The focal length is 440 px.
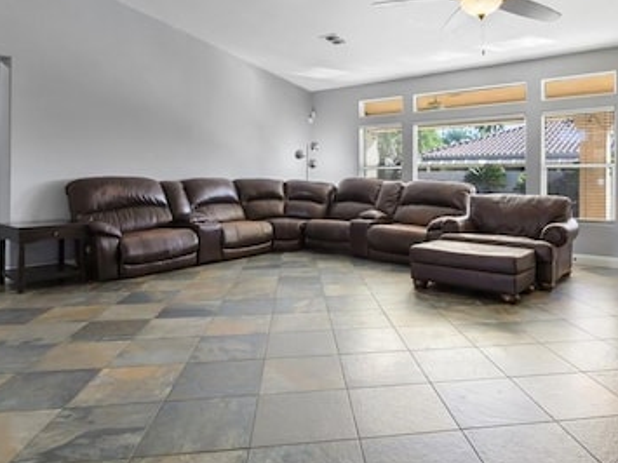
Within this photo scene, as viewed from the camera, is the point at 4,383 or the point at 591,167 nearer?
the point at 4,383

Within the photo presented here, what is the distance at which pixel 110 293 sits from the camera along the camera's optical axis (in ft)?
14.7

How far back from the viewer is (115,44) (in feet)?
18.3

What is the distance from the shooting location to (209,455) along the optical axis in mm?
1956

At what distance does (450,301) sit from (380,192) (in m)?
2.93

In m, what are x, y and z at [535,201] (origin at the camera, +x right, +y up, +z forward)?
(2.54, 0.34, 4.61)

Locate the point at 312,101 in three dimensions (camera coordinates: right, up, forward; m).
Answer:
(0.11, 2.50, 8.23)

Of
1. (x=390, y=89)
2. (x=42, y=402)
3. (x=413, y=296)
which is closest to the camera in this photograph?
(x=42, y=402)

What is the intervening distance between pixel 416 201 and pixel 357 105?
8.41 ft

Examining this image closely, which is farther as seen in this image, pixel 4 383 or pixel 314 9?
pixel 314 9

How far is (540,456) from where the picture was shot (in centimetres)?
176

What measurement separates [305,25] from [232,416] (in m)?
4.46

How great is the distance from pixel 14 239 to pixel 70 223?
0.48 metres

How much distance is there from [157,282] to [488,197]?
375 centimetres

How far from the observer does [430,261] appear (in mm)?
4171

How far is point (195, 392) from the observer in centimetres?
248

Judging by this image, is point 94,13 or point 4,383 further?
point 94,13

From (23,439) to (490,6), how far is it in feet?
11.0

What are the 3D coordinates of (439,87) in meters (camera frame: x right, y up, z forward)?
(2.06, 2.25, 6.46)

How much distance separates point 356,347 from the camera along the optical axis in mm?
2957

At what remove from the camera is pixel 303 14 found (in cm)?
485

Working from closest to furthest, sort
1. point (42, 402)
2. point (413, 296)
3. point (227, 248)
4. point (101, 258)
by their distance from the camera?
point (42, 402) < point (413, 296) < point (101, 258) < point (227, 248)

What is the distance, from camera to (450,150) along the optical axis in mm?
6705
